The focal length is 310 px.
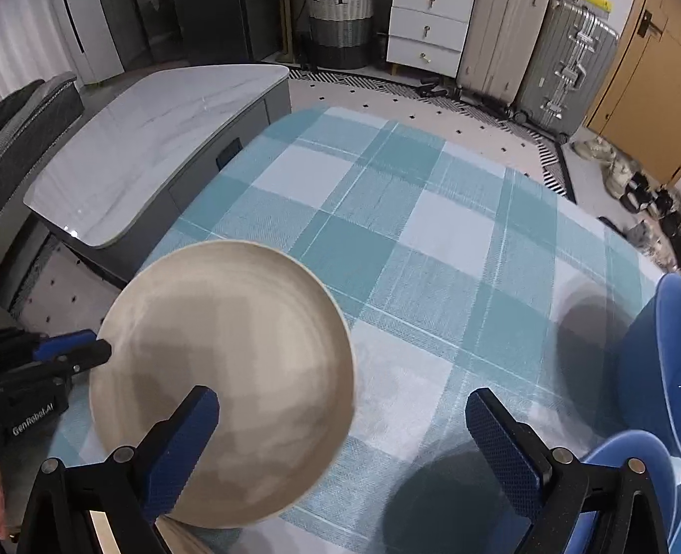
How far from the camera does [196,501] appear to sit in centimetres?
14.1

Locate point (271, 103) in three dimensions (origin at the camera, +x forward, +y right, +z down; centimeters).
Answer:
(60.2, -15.3, -39.4)

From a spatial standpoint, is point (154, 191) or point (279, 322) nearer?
point (279, 322)

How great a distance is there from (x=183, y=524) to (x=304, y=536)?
0.09m

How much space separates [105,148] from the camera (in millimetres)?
493

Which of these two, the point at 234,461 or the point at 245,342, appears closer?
the point at 234,461

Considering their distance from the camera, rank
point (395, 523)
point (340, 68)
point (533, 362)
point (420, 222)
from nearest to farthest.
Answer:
point (395, 523)
point (533, 362)
point (420, 222)
point (340, 68)

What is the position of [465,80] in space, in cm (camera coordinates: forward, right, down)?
(115.2, 58.4, -94.7)

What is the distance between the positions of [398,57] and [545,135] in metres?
0.80

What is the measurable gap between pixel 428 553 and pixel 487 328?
171mm

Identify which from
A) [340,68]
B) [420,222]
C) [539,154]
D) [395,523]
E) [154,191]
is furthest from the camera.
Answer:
[340,68]

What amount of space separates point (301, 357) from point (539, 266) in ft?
0.74

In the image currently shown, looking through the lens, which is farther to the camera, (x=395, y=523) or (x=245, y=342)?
(x=245, y=342)

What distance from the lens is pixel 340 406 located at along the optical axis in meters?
0.17

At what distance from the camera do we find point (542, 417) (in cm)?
17.8

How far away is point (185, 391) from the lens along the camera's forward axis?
0.18m

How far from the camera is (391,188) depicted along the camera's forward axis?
0.28 m

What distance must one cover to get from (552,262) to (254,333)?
27.5cm

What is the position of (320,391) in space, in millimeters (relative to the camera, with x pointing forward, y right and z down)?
(186, -13, 72)

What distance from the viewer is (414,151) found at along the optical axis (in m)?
0.31

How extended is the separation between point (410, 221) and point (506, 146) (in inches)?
44.37

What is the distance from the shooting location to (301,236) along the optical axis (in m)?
0.25

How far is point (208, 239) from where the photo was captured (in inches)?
9.81
